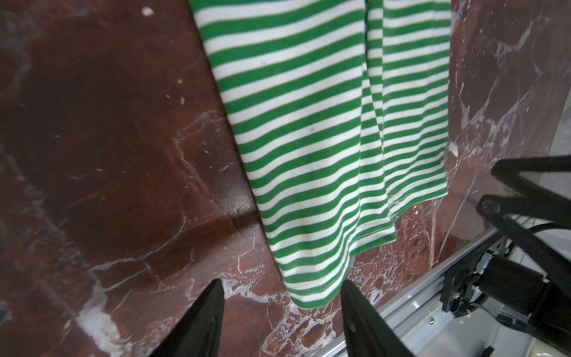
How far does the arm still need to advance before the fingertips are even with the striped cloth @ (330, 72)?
Roughly 5.5 centimeters ahead of the tips.
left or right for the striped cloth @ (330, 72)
Right!
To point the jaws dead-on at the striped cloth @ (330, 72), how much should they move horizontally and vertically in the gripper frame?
It's 2.5 centimeters to the right and 8.7 centimeters up.
